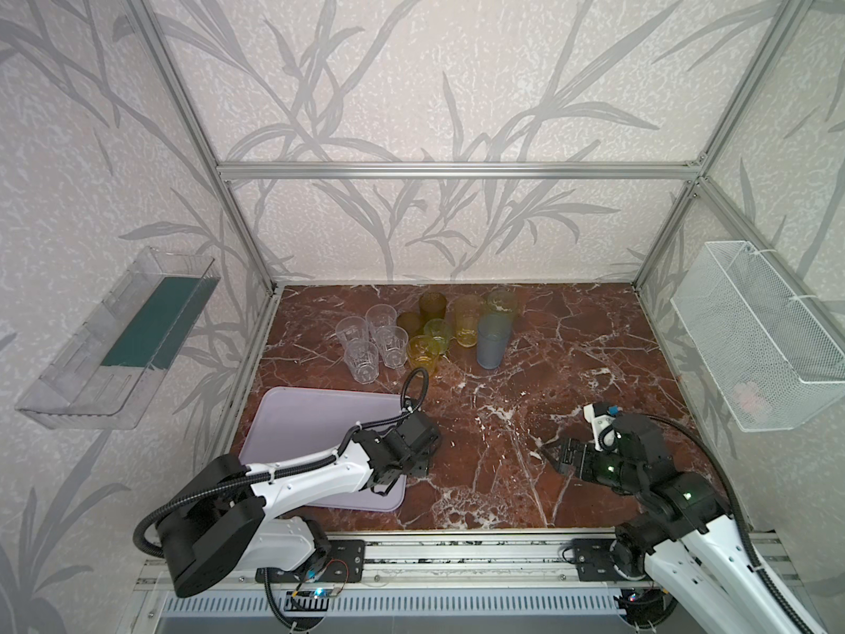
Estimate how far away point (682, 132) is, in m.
0.920
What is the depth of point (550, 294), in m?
1.224
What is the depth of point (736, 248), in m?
0.821
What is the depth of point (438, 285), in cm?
124.2
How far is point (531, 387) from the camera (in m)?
1.011
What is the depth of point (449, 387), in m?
1.004
